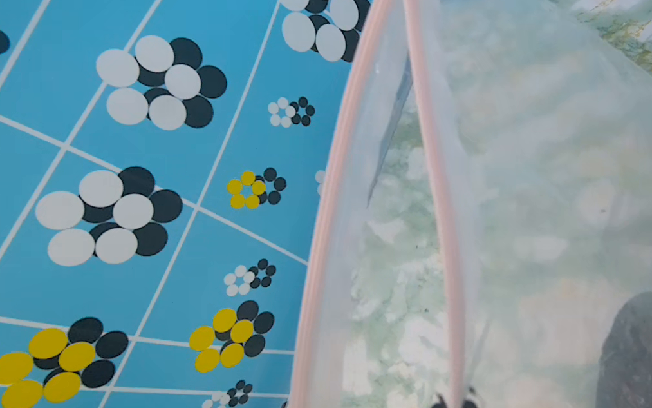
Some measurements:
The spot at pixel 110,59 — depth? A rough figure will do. 49 cm.
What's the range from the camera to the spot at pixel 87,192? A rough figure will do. 50 cm.
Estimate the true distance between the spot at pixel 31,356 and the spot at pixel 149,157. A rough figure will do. 20 cm.
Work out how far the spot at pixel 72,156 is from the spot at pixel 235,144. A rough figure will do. 15 cm.
